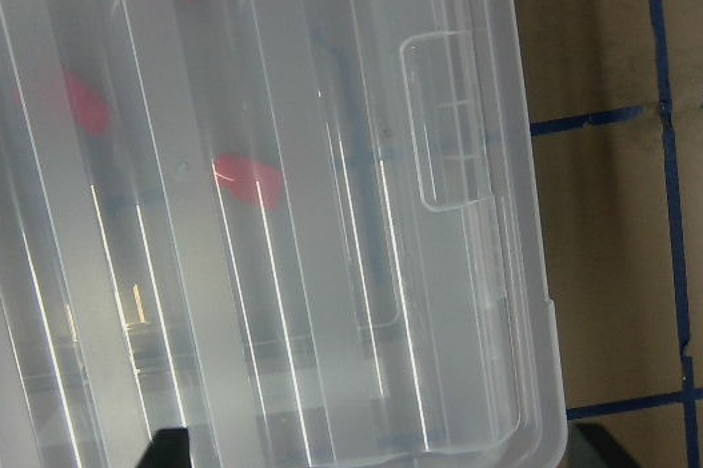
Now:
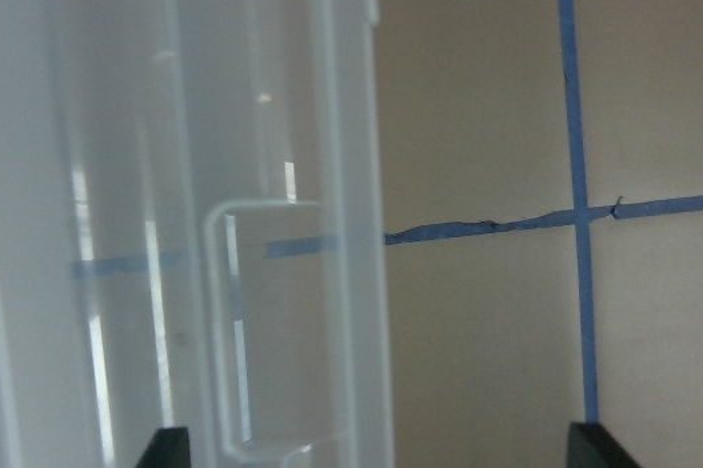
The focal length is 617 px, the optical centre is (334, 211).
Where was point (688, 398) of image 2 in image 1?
out of view
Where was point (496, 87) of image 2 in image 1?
out of view
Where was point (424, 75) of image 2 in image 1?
out of view
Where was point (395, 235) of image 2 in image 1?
out of view
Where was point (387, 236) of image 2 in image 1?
out of view
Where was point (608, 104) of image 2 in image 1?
out of view
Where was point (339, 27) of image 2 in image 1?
out of view
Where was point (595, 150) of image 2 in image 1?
out of view
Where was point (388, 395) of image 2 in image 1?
out of view
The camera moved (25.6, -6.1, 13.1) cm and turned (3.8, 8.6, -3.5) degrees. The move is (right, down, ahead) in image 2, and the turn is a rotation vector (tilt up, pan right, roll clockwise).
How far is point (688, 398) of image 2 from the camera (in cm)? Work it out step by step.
Match in image 1: out of view, so can't triangulate
Estimated depth ≈ 43.2 cm
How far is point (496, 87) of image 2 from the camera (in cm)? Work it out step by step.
Match in image 1: out of view, so can't triangulate
Estimated depth ≈ 39.3 cm
